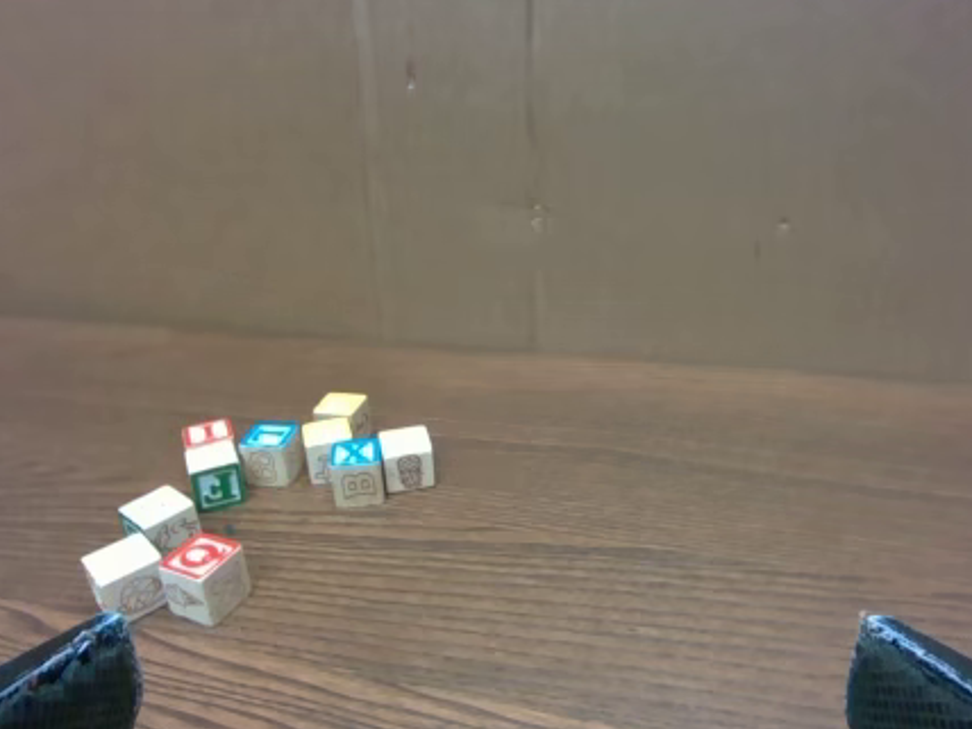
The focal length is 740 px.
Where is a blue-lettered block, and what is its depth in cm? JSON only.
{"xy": [355, 466], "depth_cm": 43.8}
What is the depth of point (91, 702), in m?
0.09
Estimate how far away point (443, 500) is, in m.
0.45
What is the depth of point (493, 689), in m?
0.32
